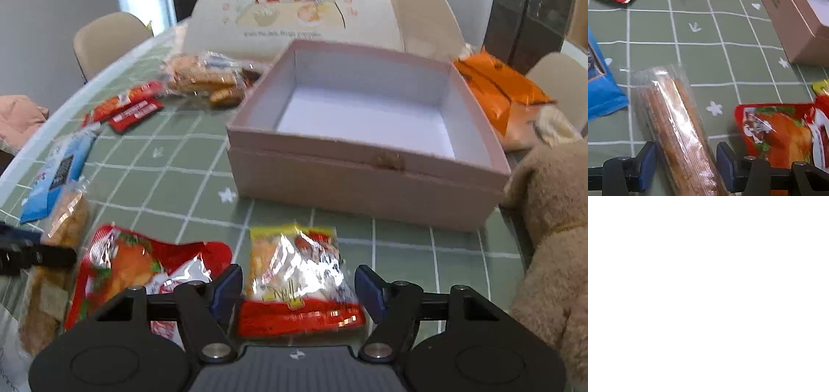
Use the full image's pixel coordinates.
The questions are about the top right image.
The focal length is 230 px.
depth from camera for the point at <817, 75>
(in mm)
272 mm

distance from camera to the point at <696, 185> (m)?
0.134 m

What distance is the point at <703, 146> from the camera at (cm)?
14.5 cm

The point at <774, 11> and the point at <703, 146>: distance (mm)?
226 mm

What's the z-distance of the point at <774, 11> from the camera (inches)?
11.3 in

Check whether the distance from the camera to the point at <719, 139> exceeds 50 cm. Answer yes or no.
no

